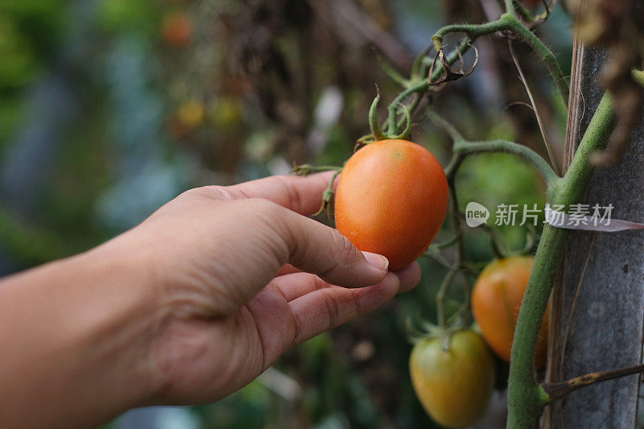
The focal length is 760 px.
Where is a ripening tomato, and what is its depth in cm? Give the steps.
Position in the image: (391, 200)
Edge pixels: (390, 268), (394, 139)
Size in the image = √((394 - 390)² + (268 - 139)²) = 129 px
Real size ≈ 6.0 cm
Depth = focal length · real size / size in the image = 760 · 6.0 / 129 = 35.3 cm
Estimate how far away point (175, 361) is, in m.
0.329
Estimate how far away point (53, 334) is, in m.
0.293
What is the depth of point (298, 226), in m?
0.342
